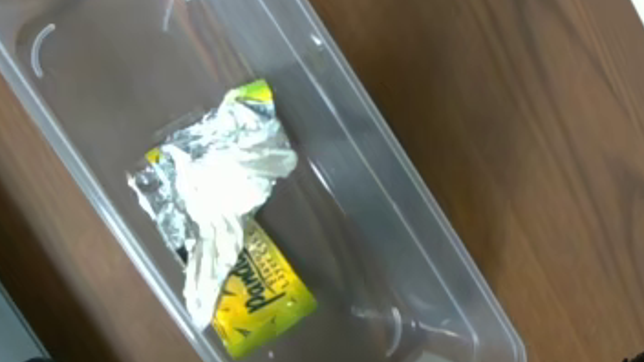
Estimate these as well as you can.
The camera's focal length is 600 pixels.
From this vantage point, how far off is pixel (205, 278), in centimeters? 30.5cm
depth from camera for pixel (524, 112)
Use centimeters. 44.5cm
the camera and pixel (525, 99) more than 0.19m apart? yes
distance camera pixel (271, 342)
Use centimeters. 36.3cm
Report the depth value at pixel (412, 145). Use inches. 16.1in
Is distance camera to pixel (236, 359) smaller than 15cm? no
